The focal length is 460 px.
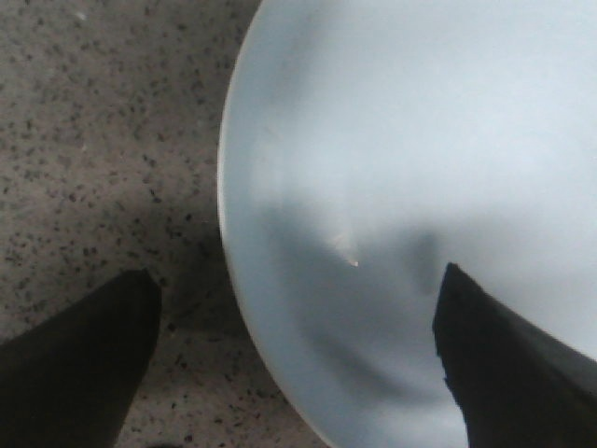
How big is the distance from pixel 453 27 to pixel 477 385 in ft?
0.322

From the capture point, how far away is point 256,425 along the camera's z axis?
134 mm

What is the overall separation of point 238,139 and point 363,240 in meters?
0.047

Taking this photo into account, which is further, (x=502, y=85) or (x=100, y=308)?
(x=502, y=85)

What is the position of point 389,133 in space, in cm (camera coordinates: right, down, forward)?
(2.7, -2.0, 13.5)

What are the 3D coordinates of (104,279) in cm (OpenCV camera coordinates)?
(-5.5, 2.2, 13.0)

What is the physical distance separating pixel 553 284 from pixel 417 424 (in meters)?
0.058

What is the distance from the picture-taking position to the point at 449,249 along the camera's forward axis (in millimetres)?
137

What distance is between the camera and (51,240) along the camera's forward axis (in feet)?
0.424

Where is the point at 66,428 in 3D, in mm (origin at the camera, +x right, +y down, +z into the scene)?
(-39, 38, 77)

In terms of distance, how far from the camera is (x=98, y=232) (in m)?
0.130

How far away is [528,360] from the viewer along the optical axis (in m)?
0.077

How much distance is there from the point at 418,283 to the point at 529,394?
0.061 metres

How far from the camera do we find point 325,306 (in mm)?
131

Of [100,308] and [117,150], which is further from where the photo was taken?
[117,150]

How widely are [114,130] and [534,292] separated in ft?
0.433

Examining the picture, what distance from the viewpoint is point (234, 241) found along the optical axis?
0.119m

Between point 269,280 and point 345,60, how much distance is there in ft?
0.218

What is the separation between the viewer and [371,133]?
0.134 m

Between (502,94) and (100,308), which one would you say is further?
(502,94)

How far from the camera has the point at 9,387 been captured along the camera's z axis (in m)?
0.064
